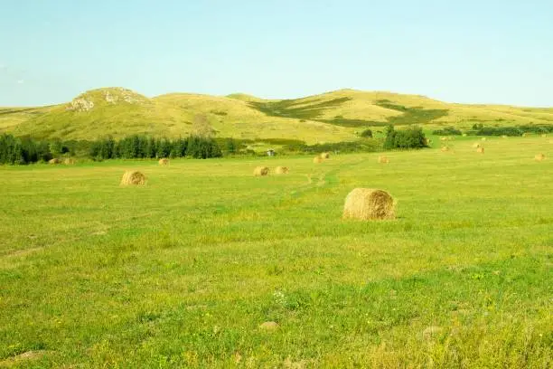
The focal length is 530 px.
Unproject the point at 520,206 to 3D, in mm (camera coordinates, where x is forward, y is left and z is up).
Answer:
(29047, -13414, -1215)

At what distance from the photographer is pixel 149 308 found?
39.0 ft

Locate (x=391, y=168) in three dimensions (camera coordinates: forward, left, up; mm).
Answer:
(62969, -13706, 1881)

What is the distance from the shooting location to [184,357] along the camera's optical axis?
8930mm

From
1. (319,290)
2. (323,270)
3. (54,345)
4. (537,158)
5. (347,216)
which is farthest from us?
(537,158)

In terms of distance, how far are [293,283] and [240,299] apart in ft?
6.58

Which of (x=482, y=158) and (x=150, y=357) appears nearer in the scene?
(x=150, y=357)

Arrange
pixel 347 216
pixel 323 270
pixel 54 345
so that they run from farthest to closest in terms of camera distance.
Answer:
pixel 347 216
pixel 323 270
pixel 54 345

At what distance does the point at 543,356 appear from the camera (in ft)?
28.3

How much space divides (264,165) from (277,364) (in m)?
68.6

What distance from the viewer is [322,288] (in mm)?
13133

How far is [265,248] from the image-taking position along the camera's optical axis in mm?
19031

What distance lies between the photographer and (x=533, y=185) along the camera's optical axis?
40594mm

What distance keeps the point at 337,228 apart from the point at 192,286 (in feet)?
35.3

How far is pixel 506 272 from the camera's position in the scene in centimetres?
1448

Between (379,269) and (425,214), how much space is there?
1191 centimetres

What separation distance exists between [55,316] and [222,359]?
466cm

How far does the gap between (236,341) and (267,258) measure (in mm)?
7629

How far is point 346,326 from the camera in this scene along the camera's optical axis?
1035cm

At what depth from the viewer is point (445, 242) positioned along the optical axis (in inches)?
761

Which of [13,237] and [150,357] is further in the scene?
[13,237]

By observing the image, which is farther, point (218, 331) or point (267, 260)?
point (267, 260)

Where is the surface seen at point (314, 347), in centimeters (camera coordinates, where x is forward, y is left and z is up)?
(934, -68, -288)
